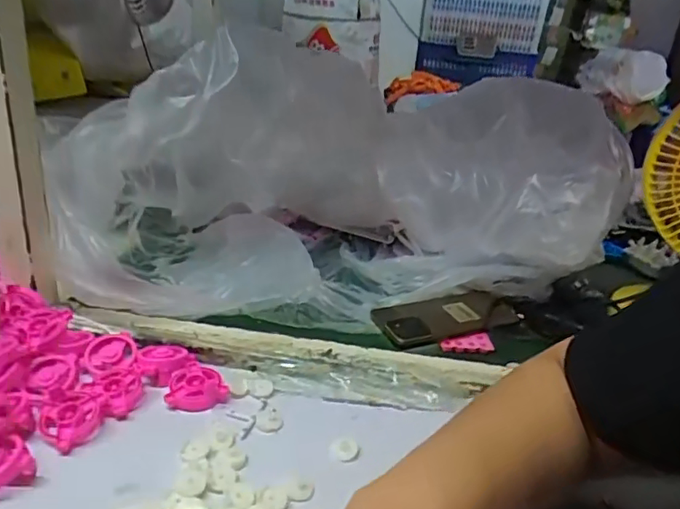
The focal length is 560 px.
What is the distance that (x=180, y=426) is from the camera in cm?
48.4

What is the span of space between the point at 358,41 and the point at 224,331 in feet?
5.02

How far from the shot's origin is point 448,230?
2.212 feet

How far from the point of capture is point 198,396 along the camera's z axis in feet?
1.66

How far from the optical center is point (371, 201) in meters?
0.76

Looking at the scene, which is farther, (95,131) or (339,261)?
(339,261)

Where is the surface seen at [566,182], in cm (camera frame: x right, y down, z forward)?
(26.4, -8.4, 64.8)

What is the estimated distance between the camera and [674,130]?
57.9 cm

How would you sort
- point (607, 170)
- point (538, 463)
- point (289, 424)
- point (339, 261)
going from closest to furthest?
point (538, 463) < point (289, 424) < point (607, 170) < point (339, 261)

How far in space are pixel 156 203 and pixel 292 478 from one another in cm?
44.3

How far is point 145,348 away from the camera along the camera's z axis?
55.9cm

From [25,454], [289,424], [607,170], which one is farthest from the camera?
[607,170]

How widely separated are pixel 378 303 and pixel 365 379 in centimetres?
15.3

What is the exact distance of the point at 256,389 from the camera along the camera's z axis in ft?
1.75

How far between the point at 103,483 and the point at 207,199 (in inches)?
14.49

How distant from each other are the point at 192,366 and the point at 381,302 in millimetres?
249

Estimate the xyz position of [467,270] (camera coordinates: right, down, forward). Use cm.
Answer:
(15.7, 1.9, 68.3)

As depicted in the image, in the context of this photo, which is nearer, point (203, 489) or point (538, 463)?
point (538, 463)

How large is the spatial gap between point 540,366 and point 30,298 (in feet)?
1.60

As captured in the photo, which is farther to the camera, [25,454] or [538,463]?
[25,454]

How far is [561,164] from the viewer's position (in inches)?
26.97

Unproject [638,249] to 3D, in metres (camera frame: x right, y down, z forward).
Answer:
(0.487, -0.009, 0.906)

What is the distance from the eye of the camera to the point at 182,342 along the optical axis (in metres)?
0.58
